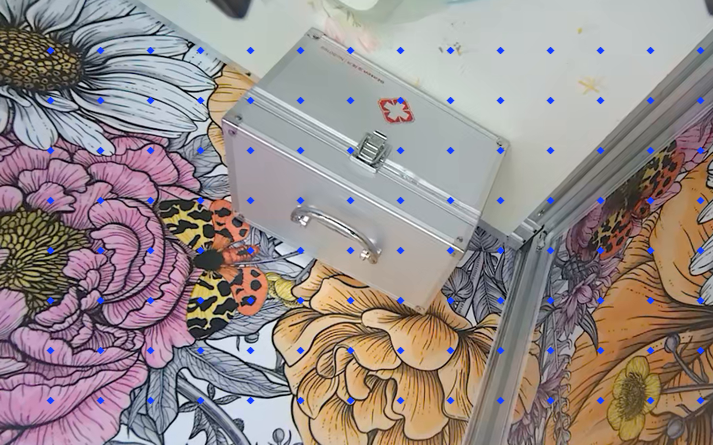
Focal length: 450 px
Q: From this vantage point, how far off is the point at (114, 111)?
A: 61.1 cm
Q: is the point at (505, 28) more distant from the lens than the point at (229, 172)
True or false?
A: False
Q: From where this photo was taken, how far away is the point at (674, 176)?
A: 40.7 cm
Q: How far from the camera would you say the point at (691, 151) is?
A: 39.8 cm
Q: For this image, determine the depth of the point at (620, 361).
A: 34.6 cm
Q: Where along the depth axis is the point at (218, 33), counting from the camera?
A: 62.2 cm
